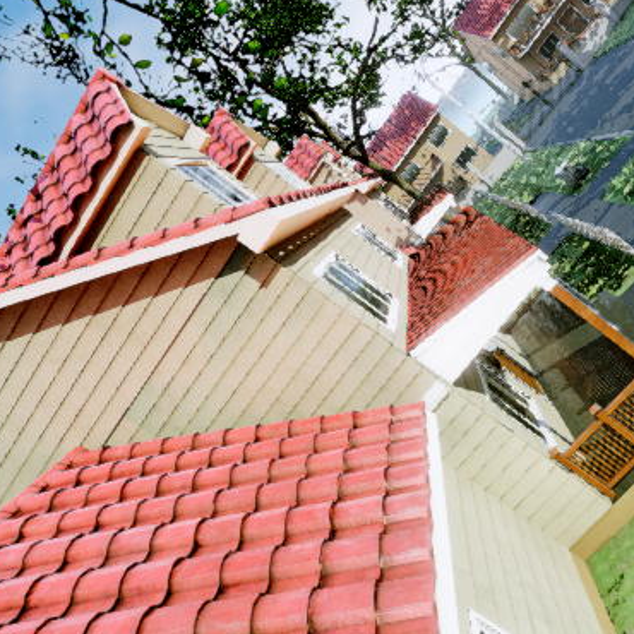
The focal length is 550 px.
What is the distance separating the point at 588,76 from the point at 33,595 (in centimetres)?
3751

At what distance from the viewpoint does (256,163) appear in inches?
473

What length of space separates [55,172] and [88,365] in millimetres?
2882

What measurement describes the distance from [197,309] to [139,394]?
4.86 ft

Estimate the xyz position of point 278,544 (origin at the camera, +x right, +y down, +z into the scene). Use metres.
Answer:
(-0.31, 1.98, 4.86)

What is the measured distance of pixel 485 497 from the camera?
7002 millimetres

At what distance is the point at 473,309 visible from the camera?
664cm

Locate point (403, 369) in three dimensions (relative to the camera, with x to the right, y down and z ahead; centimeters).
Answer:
(114, 67, 695)

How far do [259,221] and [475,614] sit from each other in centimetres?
463

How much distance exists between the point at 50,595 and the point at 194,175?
5.31m

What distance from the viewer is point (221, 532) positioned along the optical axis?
16.9ft

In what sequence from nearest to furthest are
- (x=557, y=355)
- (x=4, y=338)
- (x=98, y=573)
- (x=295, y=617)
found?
(x=295, y=617), (x=98, y=573), (x=4, y=338), (x=557, y=355)

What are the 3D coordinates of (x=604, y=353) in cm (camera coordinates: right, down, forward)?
(531, 68, 949)

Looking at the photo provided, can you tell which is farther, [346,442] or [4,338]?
[4,338]

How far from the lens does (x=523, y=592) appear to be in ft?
18.3

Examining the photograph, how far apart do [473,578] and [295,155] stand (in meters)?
19.5

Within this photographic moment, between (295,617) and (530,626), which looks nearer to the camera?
(295,617)

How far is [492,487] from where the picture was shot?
7.18 metres

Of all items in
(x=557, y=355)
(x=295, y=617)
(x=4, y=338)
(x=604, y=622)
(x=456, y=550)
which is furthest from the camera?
(x=557, y=355)

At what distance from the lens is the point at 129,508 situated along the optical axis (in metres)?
5.95

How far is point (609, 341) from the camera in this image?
9.58m

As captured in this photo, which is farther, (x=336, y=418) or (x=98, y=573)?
(x=336, y=418)

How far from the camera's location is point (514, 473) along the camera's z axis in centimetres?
707
